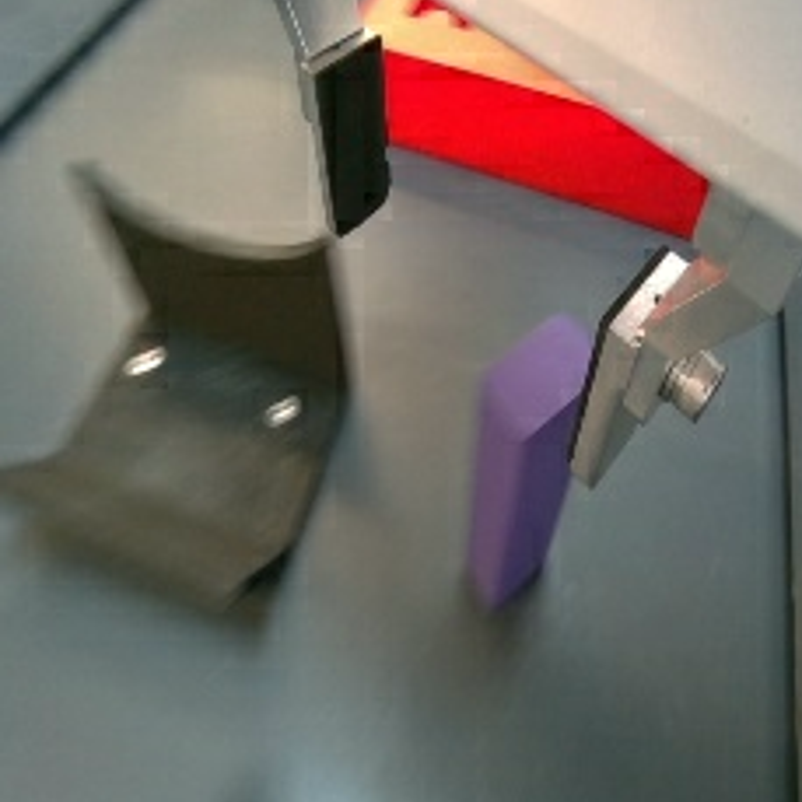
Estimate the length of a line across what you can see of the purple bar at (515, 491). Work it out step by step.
True size ~ 10.2 cm
Edge pixels: (495, 608), (544, 325)
Size in the image = sqrt((544 - 495)**2 + (608 - 325)**2) = 287 px
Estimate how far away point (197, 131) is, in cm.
37.1
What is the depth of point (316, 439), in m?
0.257
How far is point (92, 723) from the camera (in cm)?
20.9
